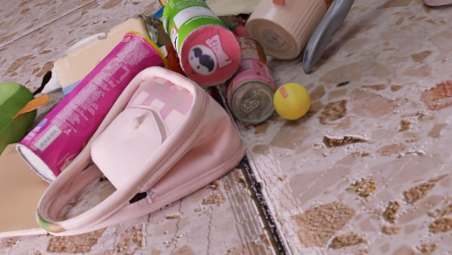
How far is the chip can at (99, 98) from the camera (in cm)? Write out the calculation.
Edges: (151, 42), (30, 167)
Actual span across the line of sight ≈ 21.9 cm
Apparent span = sqrt((151 - 30)^2 + (167 - 42)^2) = 174 px
Focal length ≈ 800 px
Distance from the camera = focal length * actual span / apparent span = 800 * 21.9 / 174 = 100.7 cm
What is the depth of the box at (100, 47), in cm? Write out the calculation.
Edges: (43, 91), (153, 25)
Actual span across the line of sight ≈ 19.0 cm
Apparent span = sqrt((153 - 43)^2 + (91 - 25)^2) = 128 px
Distance from the camera = focal length * actual span / apparent span = 800 * 19.0 / 128 = 118.8 cm
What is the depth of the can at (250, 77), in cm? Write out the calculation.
Edges: (245, 30), (237, 120)
Actual span across the line of sight ≈ 10.9 cm
Apparent span = sqrt((245 - 237)^2 + (120 - 30)^2) = 90 px
Distance from the camera = focal length * actual span / apparent span = 800 * 10.9 / 90 = 96.9 cm
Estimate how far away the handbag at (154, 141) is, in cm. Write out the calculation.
Edges: (184, 76), (56, 235)
Actual span across the line of sight ≈ 22.9 cm
Apparent span = sqrt((184 - 56)^2 + (235 - 76)^2) = 204 px
Distance from the camera = focal length * actual span / apparent span = 800 * 22.9 / 204 = 89.8 cm
